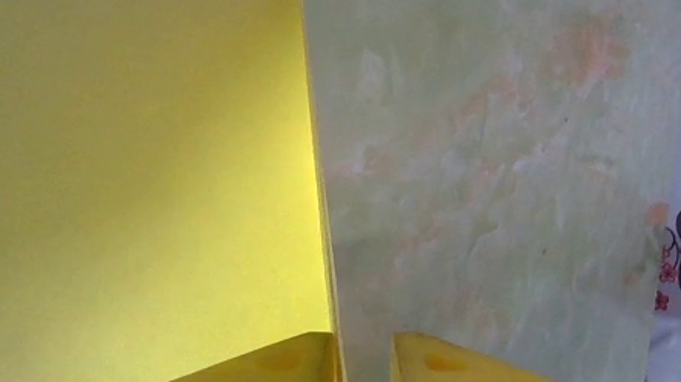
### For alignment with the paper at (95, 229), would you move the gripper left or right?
Left

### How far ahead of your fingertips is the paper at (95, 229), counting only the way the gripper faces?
21 mm

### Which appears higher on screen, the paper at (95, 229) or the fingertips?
The paper at (95, 229)

